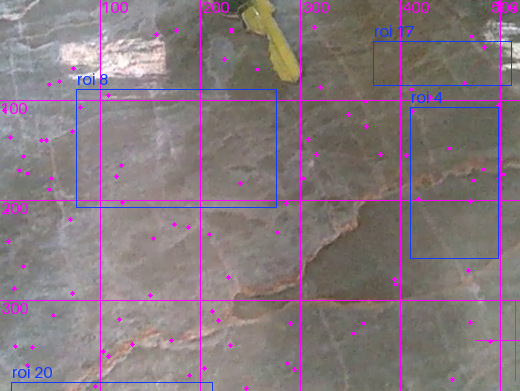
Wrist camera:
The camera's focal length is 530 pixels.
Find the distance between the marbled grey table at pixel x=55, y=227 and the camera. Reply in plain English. From where the picture was taken, the marbled grey table at pixel x=55, y=227 is about 3.8 inches away.
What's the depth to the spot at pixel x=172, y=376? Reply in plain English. The distance from the camera to the spot at pixel x=172, y=376 is 3.4 inches.
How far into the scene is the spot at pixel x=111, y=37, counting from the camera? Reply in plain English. Relative to the camera, the spot at pixel x=111, y=37 sits at a depth of 4.1 inches.
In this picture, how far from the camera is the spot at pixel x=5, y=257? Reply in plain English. The camera is separated from the spot at pixel x=5, y=257 by 3.8 inches.
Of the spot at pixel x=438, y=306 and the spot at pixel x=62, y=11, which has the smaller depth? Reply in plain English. The nearer to the camera, of the spot at pixel x=438, y=306 and the spot at pixel x=62, y=11, is the spot at pixel x=438, y=306.
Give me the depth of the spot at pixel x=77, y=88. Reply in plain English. From where the picture was taken, the spot at pixel x=77, y=88 is about 4.1 inches away.
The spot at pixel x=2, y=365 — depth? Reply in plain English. The spot at pixel x=2, y=365 appears at a camera distance of 3.7 inches.
